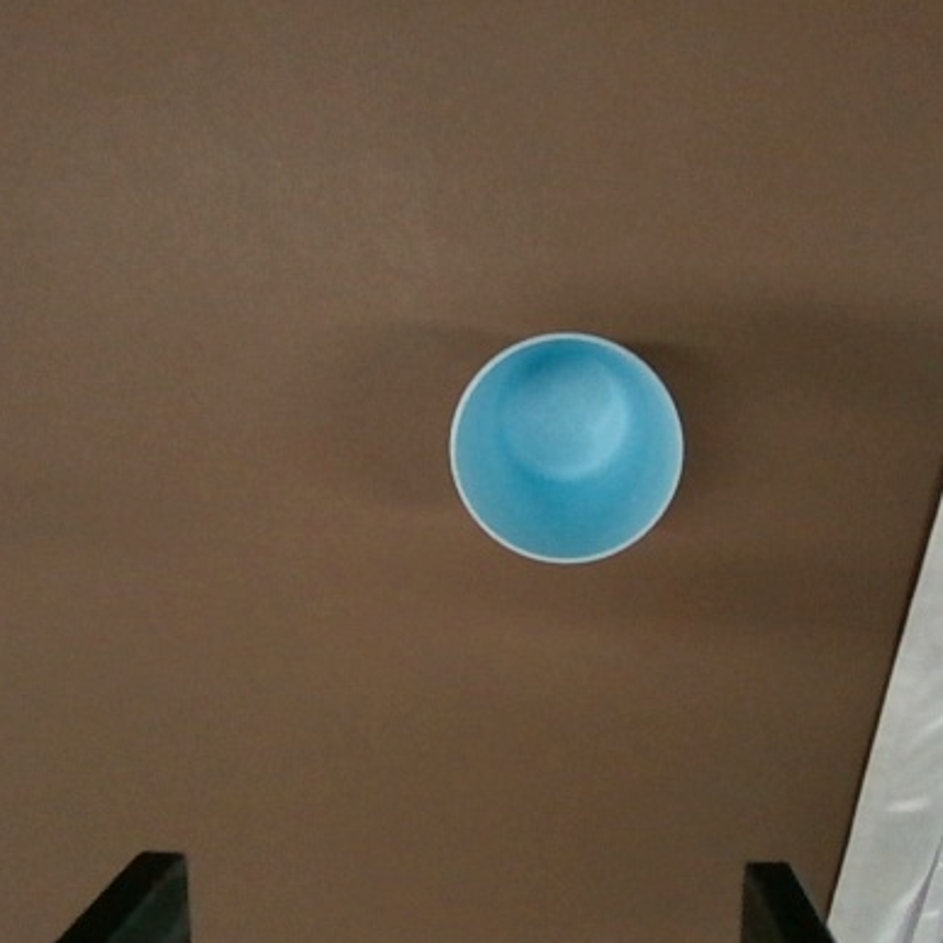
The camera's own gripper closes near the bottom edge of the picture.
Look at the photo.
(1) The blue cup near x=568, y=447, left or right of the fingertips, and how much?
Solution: 2.7 centimetres to the right or so.
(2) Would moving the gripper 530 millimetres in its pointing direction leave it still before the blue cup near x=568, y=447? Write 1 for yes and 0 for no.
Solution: 0
